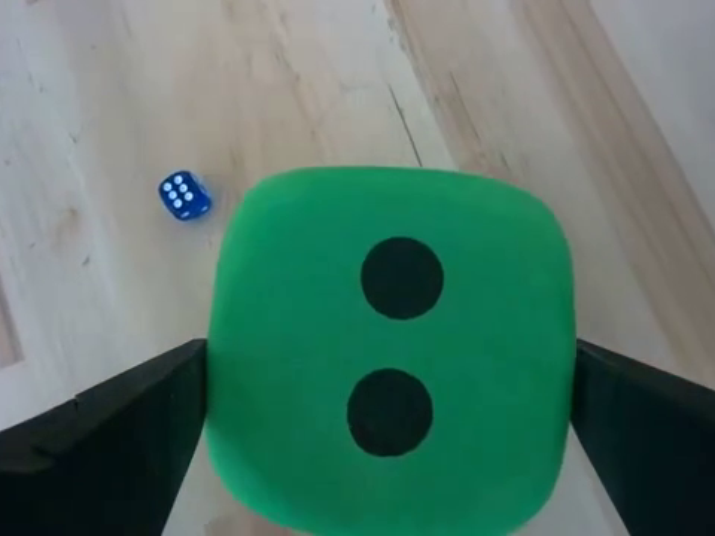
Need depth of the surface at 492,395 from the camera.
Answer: I'd say 98 mm.
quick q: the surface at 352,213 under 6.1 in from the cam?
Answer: yes
